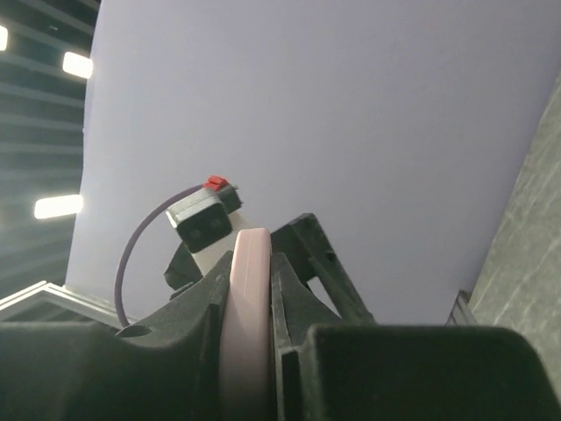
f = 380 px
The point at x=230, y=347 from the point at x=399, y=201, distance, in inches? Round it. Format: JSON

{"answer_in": 27}

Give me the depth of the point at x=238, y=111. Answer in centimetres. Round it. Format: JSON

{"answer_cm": 76}

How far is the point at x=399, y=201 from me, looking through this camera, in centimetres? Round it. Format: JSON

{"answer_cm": 72}

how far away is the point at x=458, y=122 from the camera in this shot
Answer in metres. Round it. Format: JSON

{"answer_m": 0.67}

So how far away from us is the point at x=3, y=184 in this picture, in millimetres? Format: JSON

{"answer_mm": 2059}

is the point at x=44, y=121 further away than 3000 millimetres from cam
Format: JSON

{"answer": false}

